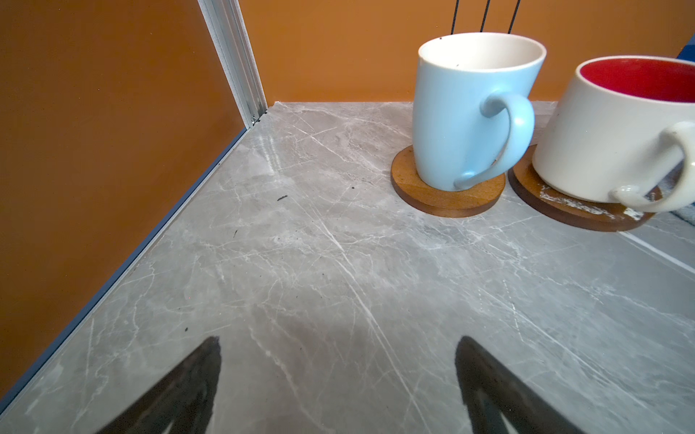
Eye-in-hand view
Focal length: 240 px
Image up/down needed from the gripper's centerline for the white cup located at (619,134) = up
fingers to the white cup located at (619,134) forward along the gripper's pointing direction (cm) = 10.7
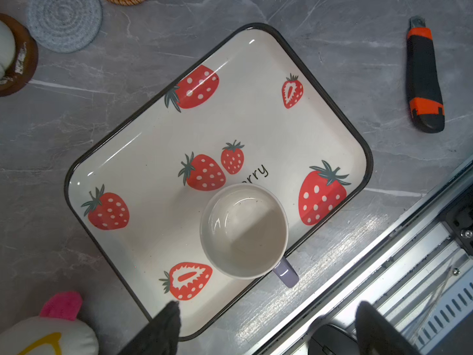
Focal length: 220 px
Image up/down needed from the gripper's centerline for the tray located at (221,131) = up
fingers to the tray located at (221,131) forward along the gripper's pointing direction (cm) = 24.8
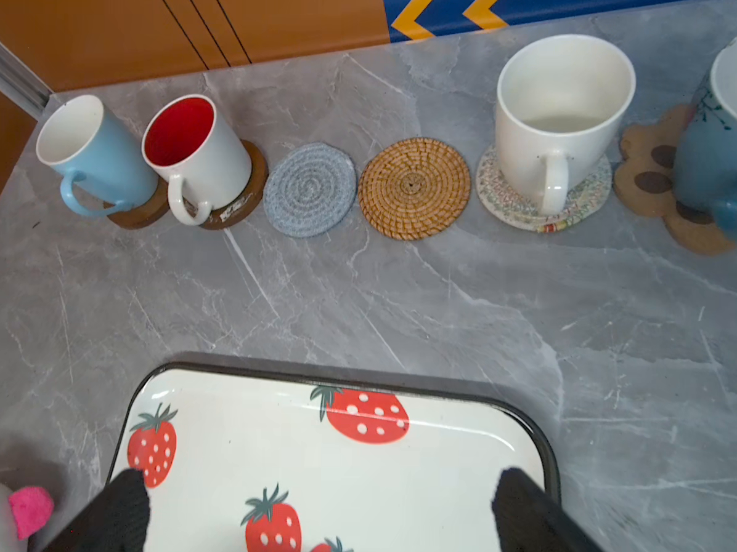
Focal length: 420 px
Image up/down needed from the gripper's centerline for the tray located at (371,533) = down
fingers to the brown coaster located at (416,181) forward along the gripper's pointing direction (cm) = 32.8
